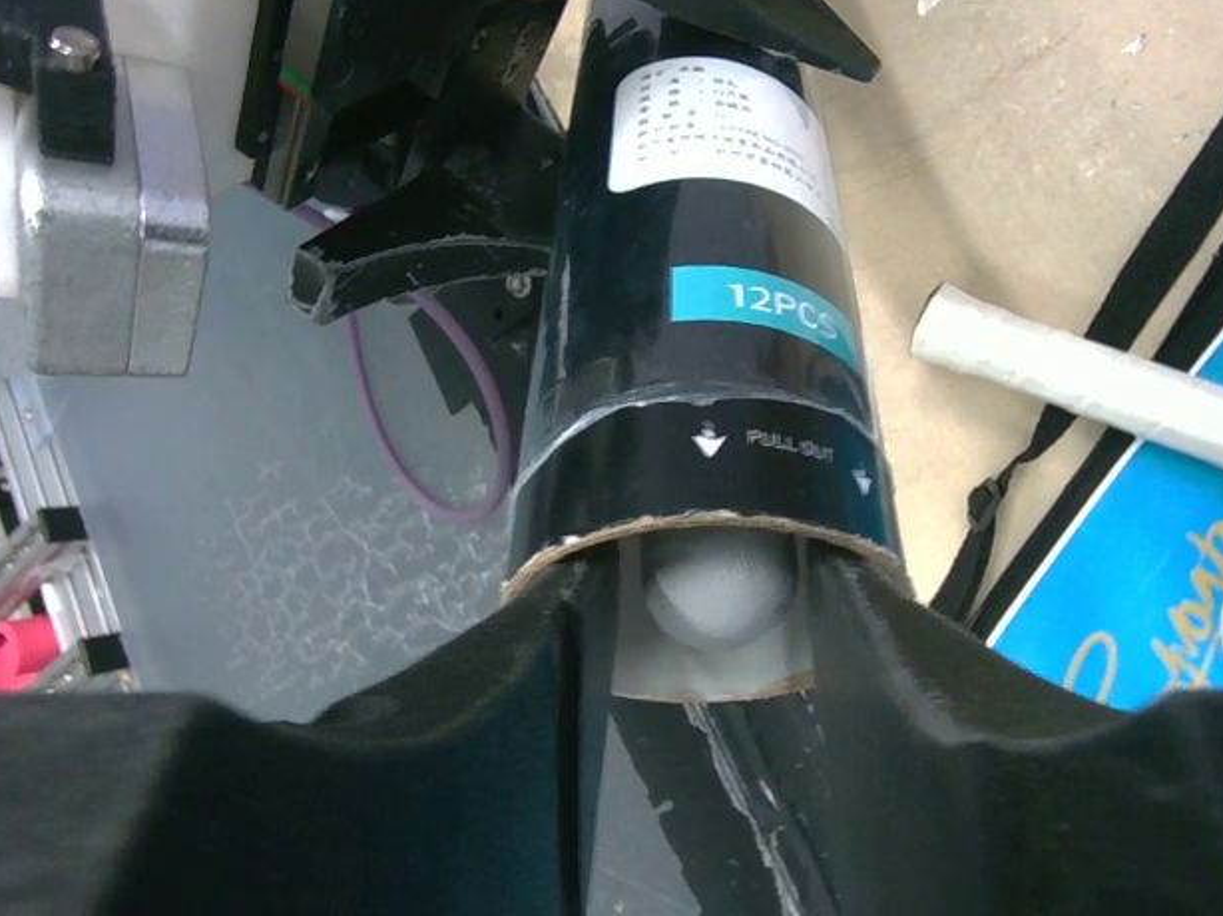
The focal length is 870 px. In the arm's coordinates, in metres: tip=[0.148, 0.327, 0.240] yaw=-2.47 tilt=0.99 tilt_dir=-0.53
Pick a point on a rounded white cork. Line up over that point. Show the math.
Rounded white cork: at (716, 594)
Where the gripper would land: (713, 540)
Gap right in the picture: about 0.007 m
Gap up in the picture: about -0.007 m
Picture right, in the arm's axes = (cos(yaw), sin(yaw)) = (cos(-2.47), sin(-2.47)) = (-0.783, -0.622)
Picture up, in the arm's axes = (-sin(yaw), cos(yaw)) = (0.622, -0.783)
Move = gap right * picture right + gap up * picture up = 0.007 * (-0.783, -0.622) + (-0.007) * (0.622, -0.783) = (-0.010, 0.001) m
Goal = tip + move = (0.148, 0.327) + (-0.010, 0.001) = (0.138, 0.328) m
Length of the move = sqrt((-0.010)^2 + 0.001^2) = 0.010 m
Lined up before moving (within 0.02 m)? 0.010 < 0.02, so yes
